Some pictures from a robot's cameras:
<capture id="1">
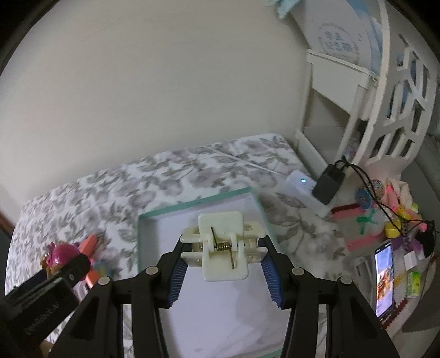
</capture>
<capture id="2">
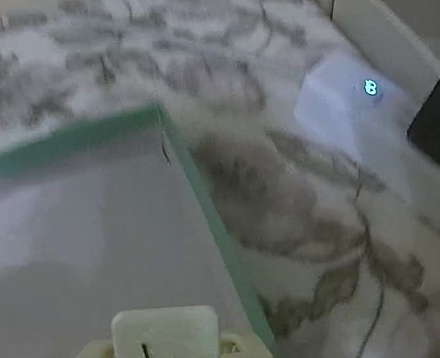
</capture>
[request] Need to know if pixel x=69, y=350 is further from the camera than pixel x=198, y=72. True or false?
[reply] false
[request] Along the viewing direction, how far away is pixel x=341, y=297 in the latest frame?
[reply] 167 mm
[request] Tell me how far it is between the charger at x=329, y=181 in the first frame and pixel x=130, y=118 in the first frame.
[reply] 483 mm
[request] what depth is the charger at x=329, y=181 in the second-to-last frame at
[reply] 247 mm
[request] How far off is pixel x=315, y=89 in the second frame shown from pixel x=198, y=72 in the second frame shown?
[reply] 75 mm
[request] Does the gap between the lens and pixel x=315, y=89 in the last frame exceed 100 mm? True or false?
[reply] true
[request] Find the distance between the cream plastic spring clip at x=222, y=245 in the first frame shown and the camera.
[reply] 85 mm
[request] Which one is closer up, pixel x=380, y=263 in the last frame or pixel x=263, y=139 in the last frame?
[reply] pixel x=380, y=263 in the last frame
